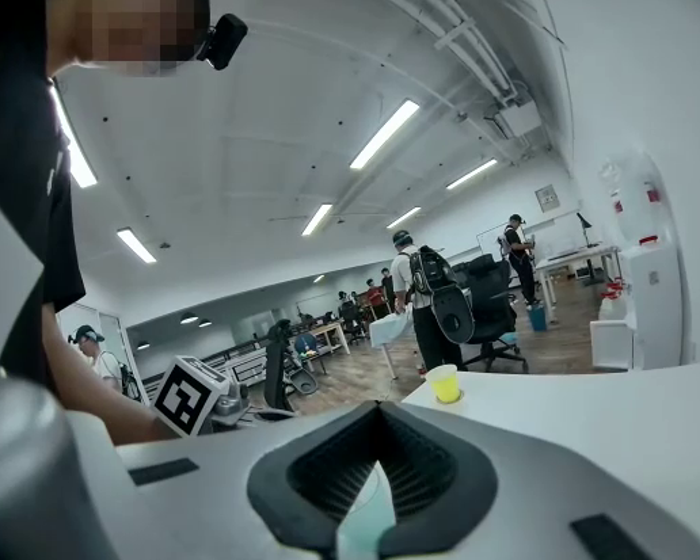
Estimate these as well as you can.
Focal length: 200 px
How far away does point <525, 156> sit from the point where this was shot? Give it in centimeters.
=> 329.8 cm or so.
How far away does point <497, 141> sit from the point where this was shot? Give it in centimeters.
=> 295.4 cm or so.
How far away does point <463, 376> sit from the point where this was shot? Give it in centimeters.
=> 45.3 cm or so.
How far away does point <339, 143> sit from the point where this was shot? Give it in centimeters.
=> 301.0 cm or so.
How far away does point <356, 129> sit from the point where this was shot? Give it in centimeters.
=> 278.6 cm or so.
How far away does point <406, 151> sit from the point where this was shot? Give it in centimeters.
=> 338.7 cm or so.
